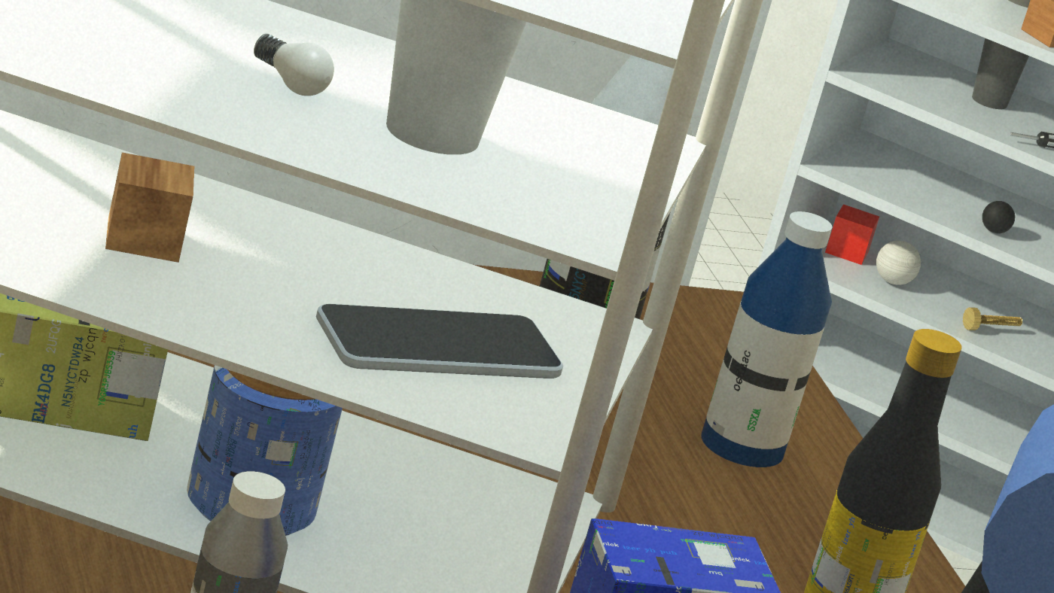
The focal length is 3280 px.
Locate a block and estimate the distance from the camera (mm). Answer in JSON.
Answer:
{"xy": [150, 207], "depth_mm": 2017}

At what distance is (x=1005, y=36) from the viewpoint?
12.976 feet

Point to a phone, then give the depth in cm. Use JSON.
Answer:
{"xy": [438, 342], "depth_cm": 200.4}

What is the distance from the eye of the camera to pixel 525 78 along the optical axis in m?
2.597

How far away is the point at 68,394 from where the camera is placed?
207.7cm

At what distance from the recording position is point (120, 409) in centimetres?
208.5

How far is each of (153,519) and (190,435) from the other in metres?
0.117

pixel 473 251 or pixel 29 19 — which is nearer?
pixel 29 19

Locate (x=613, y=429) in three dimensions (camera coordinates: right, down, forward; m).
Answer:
(0.057, 0.087, 2.152)

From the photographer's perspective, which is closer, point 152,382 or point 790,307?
point 152,382

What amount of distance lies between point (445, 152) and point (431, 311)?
135 millimetres

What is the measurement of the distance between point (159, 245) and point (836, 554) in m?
0.459

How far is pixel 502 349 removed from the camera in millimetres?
2017

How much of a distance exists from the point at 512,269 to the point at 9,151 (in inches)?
19.34

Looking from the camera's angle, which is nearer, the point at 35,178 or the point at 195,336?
the point at 195,336

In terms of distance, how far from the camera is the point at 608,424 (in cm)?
229.1

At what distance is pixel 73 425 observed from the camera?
208.7 centimetres

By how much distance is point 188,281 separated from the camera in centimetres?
201.6

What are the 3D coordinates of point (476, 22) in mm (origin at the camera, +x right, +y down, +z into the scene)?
(-29, -159, 1900)
